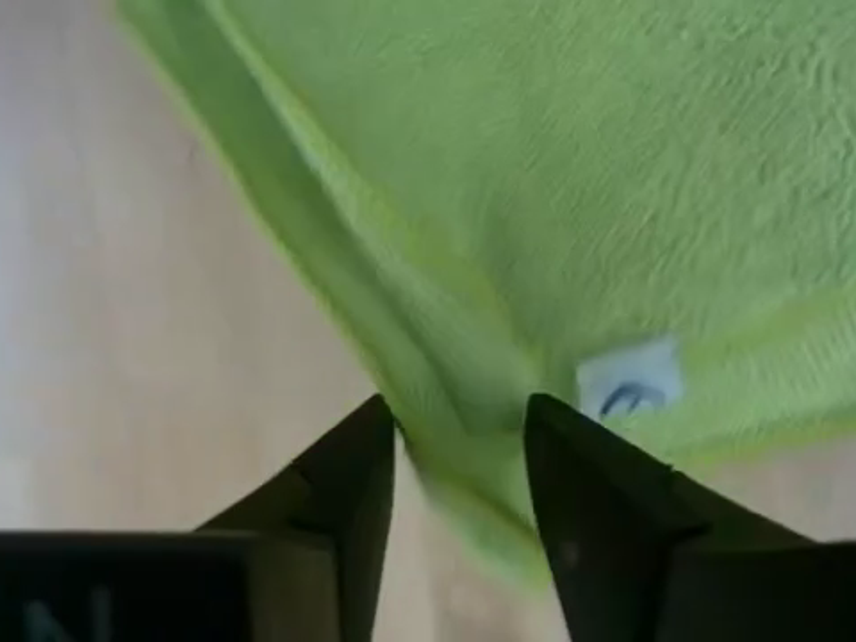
[request] Measure the sideways offset of the green towel at x=560, y=181 from the jaws.
Options: left: 2.3 centimeters | right: 2.3 centimeters
[reply] right: 2.3 centimeters
[request] In gripper-forward terms, how far away is the white label at x=628, y=382 from the tips?
Options: 2.2 centimeters | 1.0 centimeters
[reply] 2.2 centimeters
[request] Is the gripper currently to the right of the white label at x=628, y=382, so that it must move left?
Options: No | Yes
[reply] No
[request] Would the hand remain short of the green towel at x=560, y=181 following a 2 centimeters forward move along its axis?
Options: No | Yes
[reply] Yes
